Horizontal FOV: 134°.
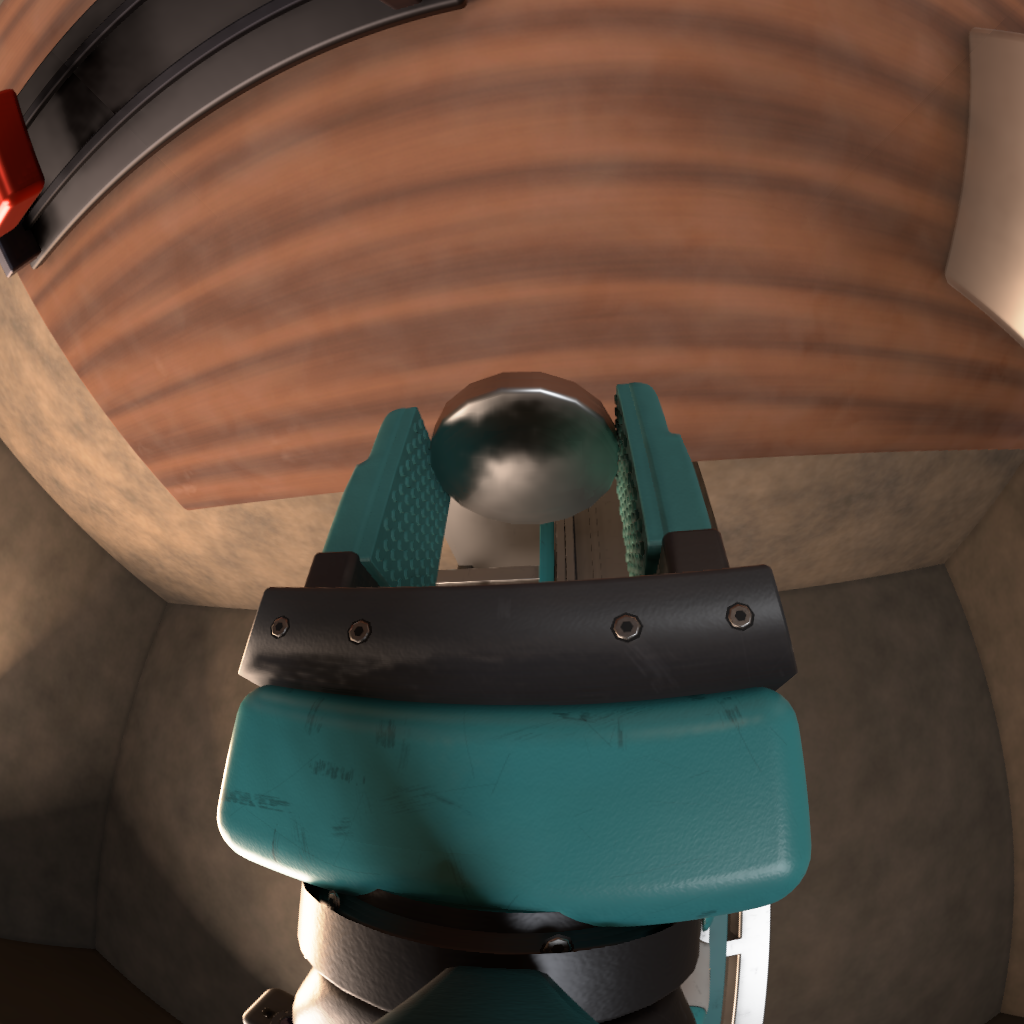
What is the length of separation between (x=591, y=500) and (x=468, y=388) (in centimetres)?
5.1

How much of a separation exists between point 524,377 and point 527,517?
4.8 cm

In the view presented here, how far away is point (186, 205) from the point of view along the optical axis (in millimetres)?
171

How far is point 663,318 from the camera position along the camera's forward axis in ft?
0.79

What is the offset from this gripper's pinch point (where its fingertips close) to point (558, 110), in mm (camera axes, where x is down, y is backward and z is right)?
(-176, -19, 19)

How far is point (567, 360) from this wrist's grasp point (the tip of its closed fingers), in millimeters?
163

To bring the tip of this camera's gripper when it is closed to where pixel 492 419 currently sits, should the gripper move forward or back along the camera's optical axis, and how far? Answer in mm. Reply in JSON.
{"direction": "back", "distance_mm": 20}

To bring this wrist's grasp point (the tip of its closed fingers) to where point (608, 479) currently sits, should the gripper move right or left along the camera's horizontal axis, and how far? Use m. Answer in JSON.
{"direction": "right", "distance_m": 0.025}

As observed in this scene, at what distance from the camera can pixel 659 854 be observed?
0.130 feet

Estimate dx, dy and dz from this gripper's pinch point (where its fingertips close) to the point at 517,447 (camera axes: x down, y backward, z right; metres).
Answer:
(0.004, 0.016, -0.002)

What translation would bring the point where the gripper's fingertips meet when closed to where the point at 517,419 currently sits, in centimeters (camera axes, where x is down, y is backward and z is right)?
(-0.3, 2.1, -0.2)

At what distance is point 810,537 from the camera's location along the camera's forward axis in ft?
5.16

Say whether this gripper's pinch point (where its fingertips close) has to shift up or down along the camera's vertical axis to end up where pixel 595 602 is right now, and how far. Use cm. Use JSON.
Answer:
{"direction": "down", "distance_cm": 3.4}

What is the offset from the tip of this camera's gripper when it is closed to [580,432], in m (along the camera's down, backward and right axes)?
(0.000, 0.018, 0.014)

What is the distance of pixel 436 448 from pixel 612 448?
0.161 feet

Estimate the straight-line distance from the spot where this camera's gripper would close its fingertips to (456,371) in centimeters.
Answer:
17.2

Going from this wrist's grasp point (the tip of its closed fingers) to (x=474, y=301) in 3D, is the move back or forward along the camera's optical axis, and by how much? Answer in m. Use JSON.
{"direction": "forward", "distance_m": 0.110}

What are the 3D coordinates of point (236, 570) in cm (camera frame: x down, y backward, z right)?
(31.9, -204.2, -150.3)

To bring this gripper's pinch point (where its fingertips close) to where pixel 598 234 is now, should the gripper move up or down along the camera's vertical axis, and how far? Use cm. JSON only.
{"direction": "up", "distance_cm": 13.1}

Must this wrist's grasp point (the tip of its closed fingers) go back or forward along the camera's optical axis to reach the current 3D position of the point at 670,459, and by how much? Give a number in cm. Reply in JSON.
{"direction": "back", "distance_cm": 4.1}
